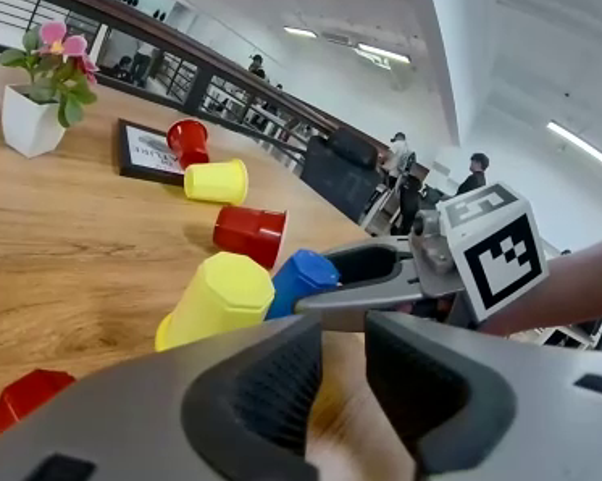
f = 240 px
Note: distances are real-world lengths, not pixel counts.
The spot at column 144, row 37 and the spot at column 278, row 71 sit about 532.4 cm from each other.
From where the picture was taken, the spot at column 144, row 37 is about 54.3 cm away.
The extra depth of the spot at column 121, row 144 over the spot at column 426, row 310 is 16.1 cm.
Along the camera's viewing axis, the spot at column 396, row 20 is 267.6 cm out.
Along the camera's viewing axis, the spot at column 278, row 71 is 477.9 cm out.
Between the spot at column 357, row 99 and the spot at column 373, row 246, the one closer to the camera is the spot at column 373, row 246.
